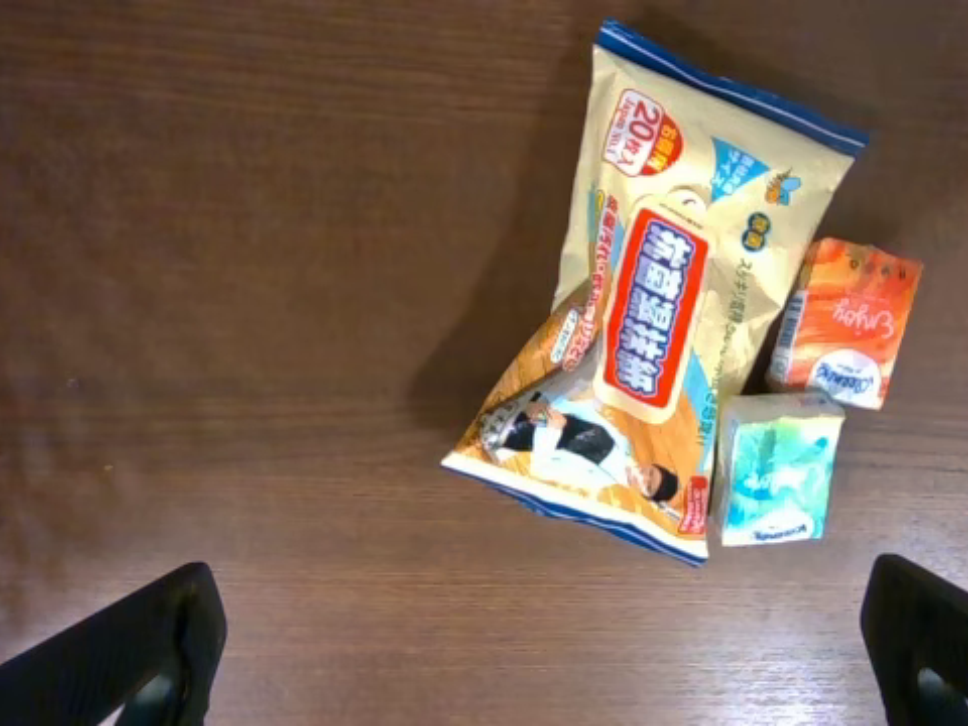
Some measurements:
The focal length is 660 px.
Turn this photo upside down. Is the gripper then to the right or left of the small packet @ (858,283)?
=> right
Seen from the wrist camera, if the arm fetches the snack packet @ (714,164) and brings it back to the gripper's starting point, is the trip out a move to the left?
=> no
